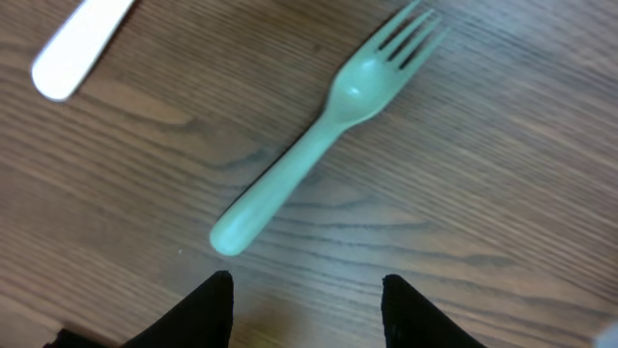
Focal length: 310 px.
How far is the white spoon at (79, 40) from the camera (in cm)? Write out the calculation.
True span ≈ 2.2 cm
Edges: (61, 27), (99, 55)
Span in the image = √((99 - 61)² + (55 - 27)²) = 47 px
Depth = focal length · true span / span in the image = 310 · 2.2 / 47 = 14.5 cm
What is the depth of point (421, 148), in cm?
15.0
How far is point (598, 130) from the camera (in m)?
0.135
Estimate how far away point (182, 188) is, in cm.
17.9
